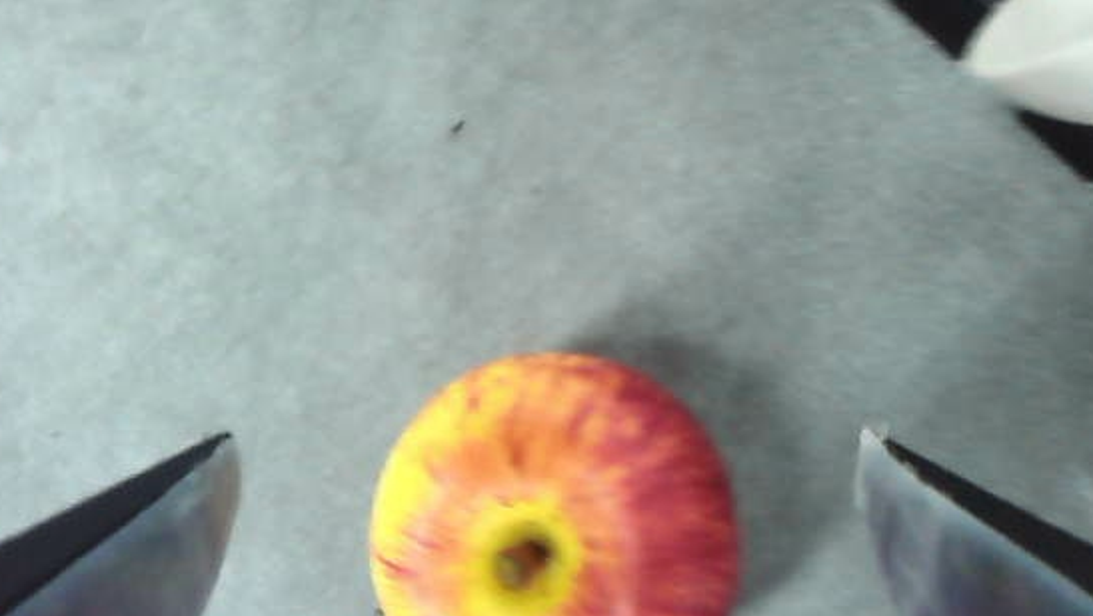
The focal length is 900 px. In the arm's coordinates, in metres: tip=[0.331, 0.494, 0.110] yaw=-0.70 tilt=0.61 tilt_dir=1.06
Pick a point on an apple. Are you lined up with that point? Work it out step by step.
Apple: at (558, 535)
Going straight down, the gripper lands at: (577, 462)
Gap right in the picture ≈ -0.003 m
Gap up in the picture ≈ -0.012 m
Picture right, in the arm's axes = (cos(yaw), sin(yaw)) = (cos(-0.70), sin(-0.70)) = (0.765, -0.644)
Picture up, in the arm's axes = (-sin(yaw), cos(yaw)) = (0.644, 0.765)
Move = gap right × picture right + gap up × picture up = -0.003 × (0.765, -0.644) + (-0.012) × (0.644, 0.765) = (-0.010, -0.007) m
Goal = tip + move = (0.331, 0.494) + (-0.010, -0.007) = (0.321, 0.487) m
Distance to move = √((-0.010)² + (-0.007)²) = 0.012 m
Lined up (within 0.02 m)? 0.012 < 0.02, so yes
